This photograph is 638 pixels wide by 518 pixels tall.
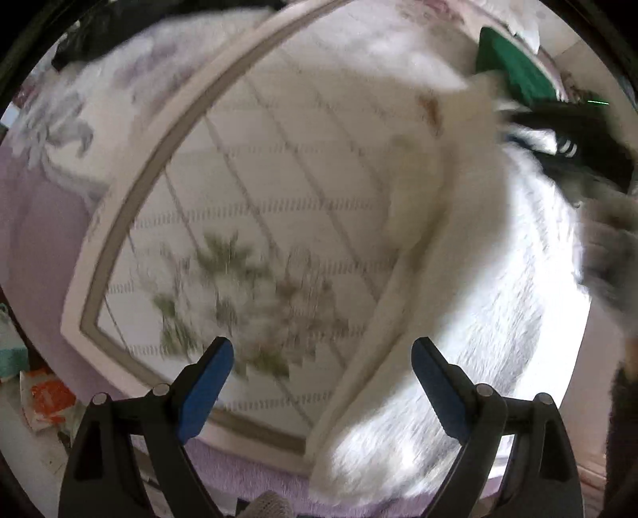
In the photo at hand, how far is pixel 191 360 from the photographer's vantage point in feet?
0.574
